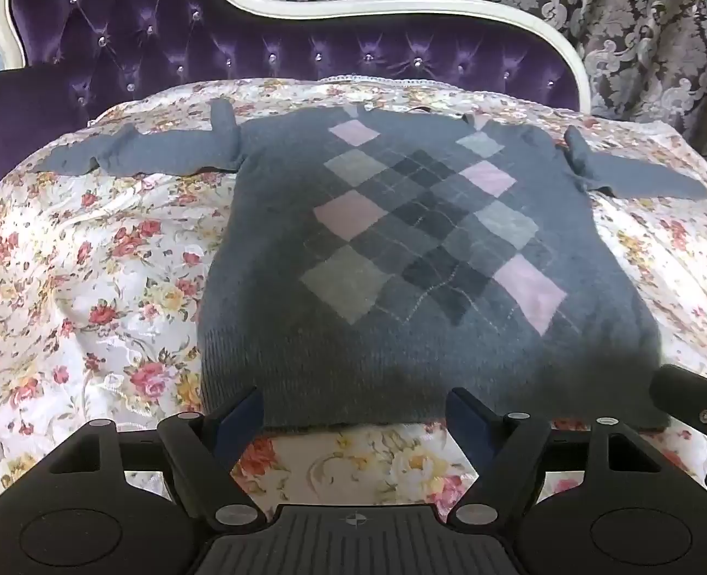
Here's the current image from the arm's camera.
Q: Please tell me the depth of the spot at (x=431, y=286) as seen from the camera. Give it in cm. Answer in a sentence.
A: It's about 26.4cm away.
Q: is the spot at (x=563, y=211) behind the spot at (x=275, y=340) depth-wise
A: Yes.
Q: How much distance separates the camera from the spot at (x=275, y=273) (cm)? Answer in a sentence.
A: Its depth is about 27.6cm.
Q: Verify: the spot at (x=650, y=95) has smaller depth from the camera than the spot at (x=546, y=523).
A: No.
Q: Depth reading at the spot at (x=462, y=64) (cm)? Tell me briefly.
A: About 69.6cm.
